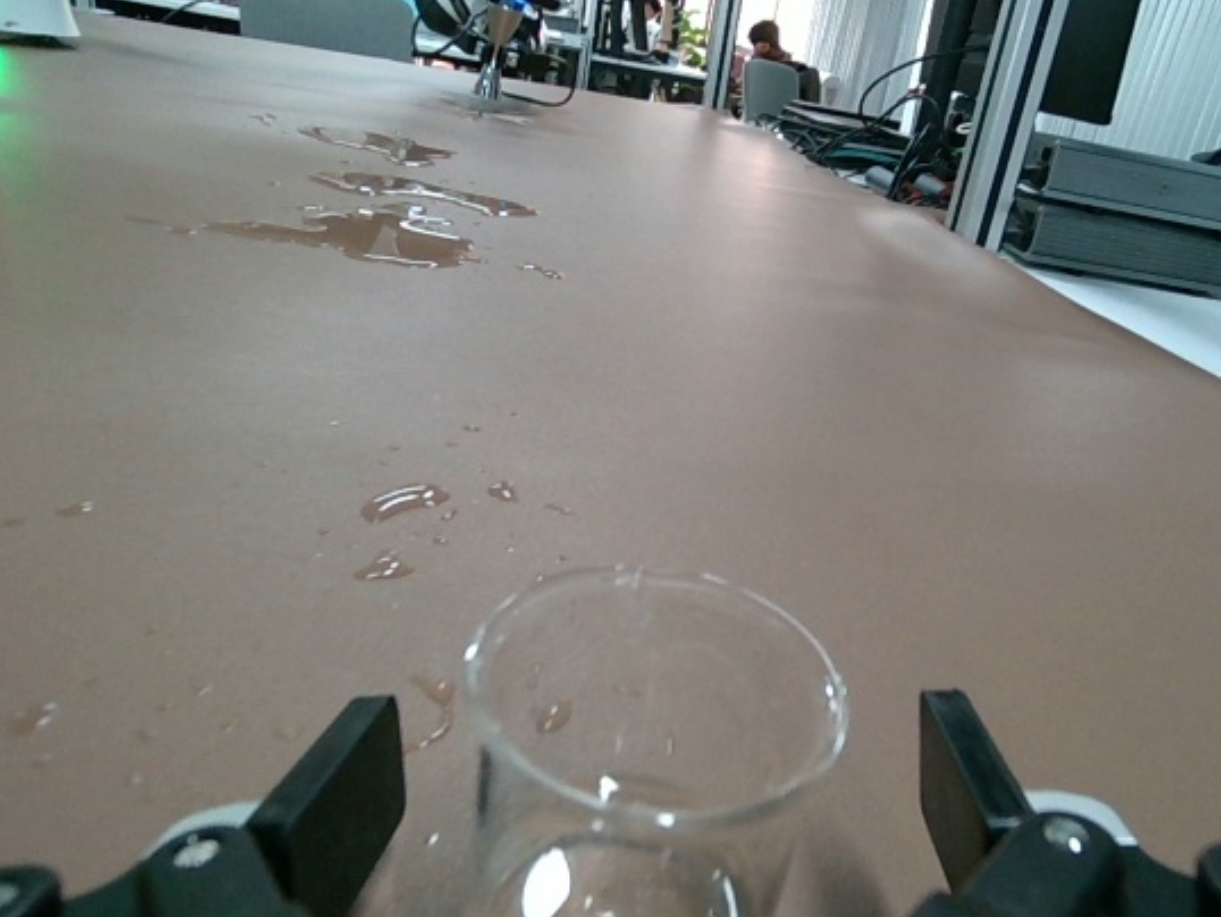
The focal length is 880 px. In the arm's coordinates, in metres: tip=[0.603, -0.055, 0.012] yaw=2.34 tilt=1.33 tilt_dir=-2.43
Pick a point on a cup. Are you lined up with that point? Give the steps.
Cup: at (659, 713)
Where the gripper would land, going straight down: (643, 806)
Offset right in the picture ≈ 0.002 m
Offset up in the picture ≈ 0.026 m
Picture right, in the arm's axes = (cos(yaw), sin(yaw)) = (cos(2.34), sin(2.34)) = (-0.696, 0.718)
Picture up, in the arm's axes = (-sin(yaw), cos(yaw)) = (-0.718, -0.696)
Move = offset right · picture right + offset up · picture up = 0.002 · (-0.696, 0.718) + 0.026 · (-0.718, -0.696) = (-0.020, -0.017) m
New position = tip + move = (0.603, -0.055) + (-0.020, -0.017) = (0.583, -0.072) m
Length of the move = √((-0.020)² + (-0.017)²) = 0.026 m
Lined up (within 0.02 m)? 0.026 ≥ 0.02, so no
